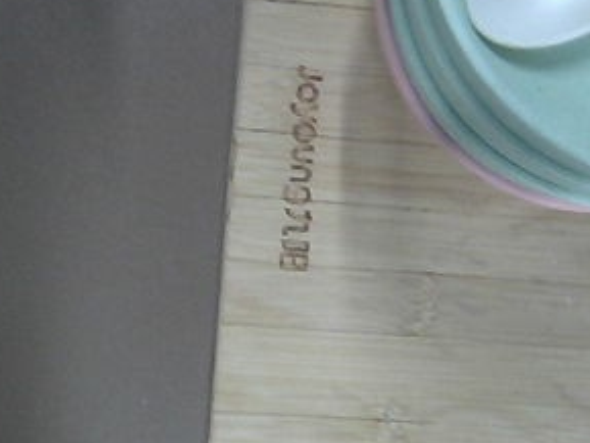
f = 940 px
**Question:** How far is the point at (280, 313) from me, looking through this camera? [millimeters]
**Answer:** 324 mm

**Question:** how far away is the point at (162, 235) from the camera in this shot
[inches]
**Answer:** 13.2 in

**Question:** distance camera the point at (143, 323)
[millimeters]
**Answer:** 334 mm

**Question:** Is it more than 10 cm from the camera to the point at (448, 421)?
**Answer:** yes

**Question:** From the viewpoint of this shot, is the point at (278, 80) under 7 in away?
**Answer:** no

